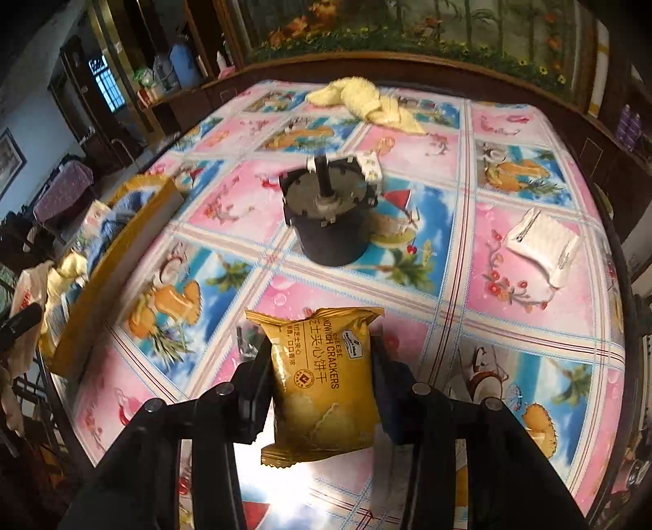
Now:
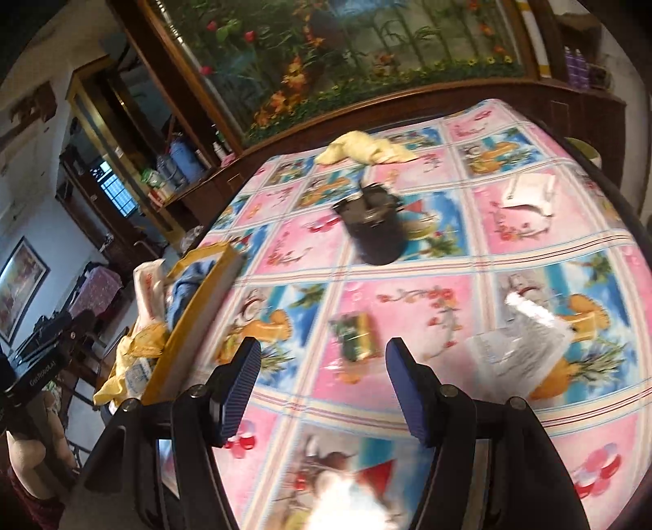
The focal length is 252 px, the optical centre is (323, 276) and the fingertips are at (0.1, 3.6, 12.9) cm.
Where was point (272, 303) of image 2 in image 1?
[191, 269]
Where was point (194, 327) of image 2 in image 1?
[111, 278]
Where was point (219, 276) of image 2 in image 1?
[148, 218]
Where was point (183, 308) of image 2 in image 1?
[102, 254]
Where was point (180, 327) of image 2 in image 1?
[95, 277]
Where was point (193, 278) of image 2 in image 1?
[122, 216]
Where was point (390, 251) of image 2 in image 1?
[339, 254]
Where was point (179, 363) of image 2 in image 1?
[93, 316]
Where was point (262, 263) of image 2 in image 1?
[199, 210]
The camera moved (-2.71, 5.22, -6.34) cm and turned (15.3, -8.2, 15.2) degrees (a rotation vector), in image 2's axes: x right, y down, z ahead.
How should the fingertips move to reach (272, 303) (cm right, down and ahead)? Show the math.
Same point in image 1: (191, 269)
Lens distortion: large, but it has little effect on this depth
Without the rotation = (191, 269) rotated by (-15.3, 8.2, -15.2) degrees = (241, 365)
Parallax in y = 365 - 303 = 62 px
Pixels from centre = 365 - 276 = 89 px
Depth = (focal length * move down - pixels from centre * move ahead) / parallax = (252 * 5.22 - 89 * (-6.34)) / 62 = (1315.44 - (-564.26)) / 62 = 1879.7 / 62 = 30.3 cm
Right of the camera = (x - centre x) * depth / focal length = (272 - 323) * 30.3 / 252 = -6.1 cm
Down from the camera = (y - centre y) * depth / focal length = (303 - 276) * 30.3 / 252 = 3.2 cm
From the fingertips = (right, down, depth) - fingertips = (-6.1, 3.2, 30.3) - (0.1, 3.6, 12.9) = (-6.2, -0.4, 17.4) cm
Between the fingers? no
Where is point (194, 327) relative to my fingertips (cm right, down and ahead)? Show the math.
Same point in image 1: (111, 278)
Lens distortion: too large to triangulate
Estimated depth ~ 29.0 cm
Right of the camera ~ -16.5 cm
Down from the camera ~ 6.6 cm
From the fingertips = (right, down, depth) - fingertips = (-16.5, 6.6, 29.0) - (0.1, 3.6, 12.9) = (-16.6, 3.0, 16.1) cm
Between the fingers? no
